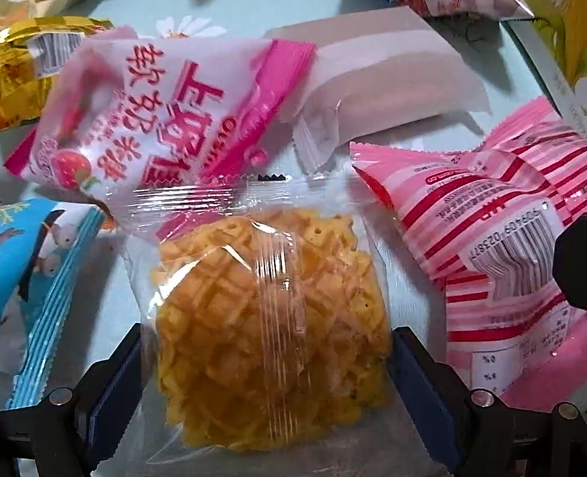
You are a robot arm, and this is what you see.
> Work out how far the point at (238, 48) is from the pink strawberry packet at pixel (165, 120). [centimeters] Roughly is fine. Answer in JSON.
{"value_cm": 4}
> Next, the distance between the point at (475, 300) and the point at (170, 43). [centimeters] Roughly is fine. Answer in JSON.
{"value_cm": 14}
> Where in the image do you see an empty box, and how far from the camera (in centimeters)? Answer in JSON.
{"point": null, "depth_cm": null}
